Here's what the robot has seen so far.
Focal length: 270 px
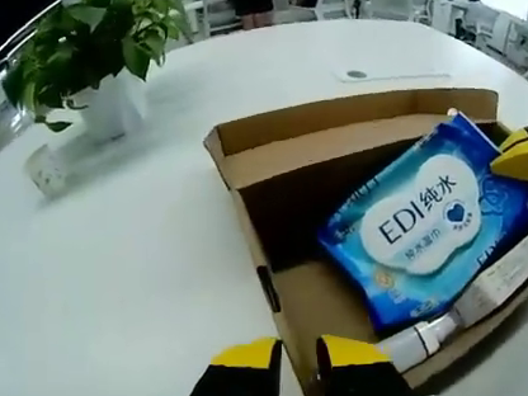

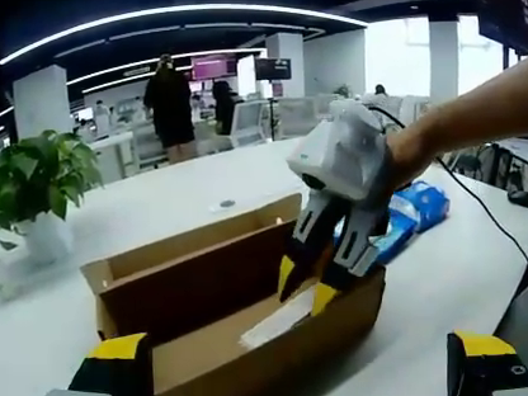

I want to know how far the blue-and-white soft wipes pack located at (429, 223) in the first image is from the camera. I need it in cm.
approx. 16.5 centimeters
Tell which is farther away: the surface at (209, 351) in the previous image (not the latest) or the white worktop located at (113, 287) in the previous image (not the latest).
the white worktop located at (113, 287) in the previous image (not the latest)
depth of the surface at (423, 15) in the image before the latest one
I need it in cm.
approx. 273.0 centimeters
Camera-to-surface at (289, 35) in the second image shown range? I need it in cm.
approx. 605.0 centimeters
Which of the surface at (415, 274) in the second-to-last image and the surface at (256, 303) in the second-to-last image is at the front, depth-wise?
the surface at (415, 274) in the second-to-last image
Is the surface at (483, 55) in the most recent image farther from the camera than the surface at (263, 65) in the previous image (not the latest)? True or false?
true
